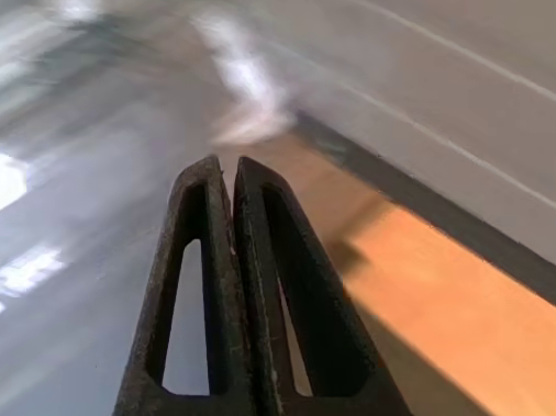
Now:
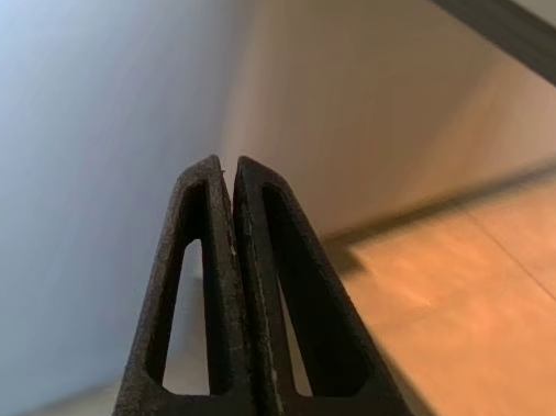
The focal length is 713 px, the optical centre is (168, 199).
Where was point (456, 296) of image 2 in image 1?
[463, 264]
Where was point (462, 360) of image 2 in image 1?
[485, 332]
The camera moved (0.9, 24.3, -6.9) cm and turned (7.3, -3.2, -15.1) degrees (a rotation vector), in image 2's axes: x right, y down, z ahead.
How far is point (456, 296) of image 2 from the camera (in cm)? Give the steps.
Same point in image 1: (463, 264)
Lens distortion: small
Without the rotation = (463, 264) rotated by (-7.3, 3.2, 15.1) degrees = (478, 444)
Disparity in y = 444 − 296 = 148 px
Pixels from centre = 444 − 199 = 245 px
Depth = (focal length × move down − pixels from centre × move ahead) ÷ disparity = (713 × 24.3 − 245 × (-6.9)) ÷ 148 = (17325.9 − (-1690.5)) ÷ 148 = 19016.4 ÷ 148 = 128.5 cm
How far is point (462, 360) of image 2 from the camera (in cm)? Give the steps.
Same point in image 1: (485, 332)
Lens distortion: small
Without the rotation = (485, 332) rotated by (-7.3, 3.2, 15.1) degrees = (486, 523)
Disparity in y = 523 − 360 = 163 px
Pixels from centre = 523 − 199 = 324 px
Depth = (focal length × move down − pixels from centre × move ahead) ÷ disparity = (713 × 24.3 − 324 × (-6.9)) ÷ 163 = (17325.9 − (-2235.6)) ÷ 163 = 19561.5 ÷ 163 = 120.0 cm
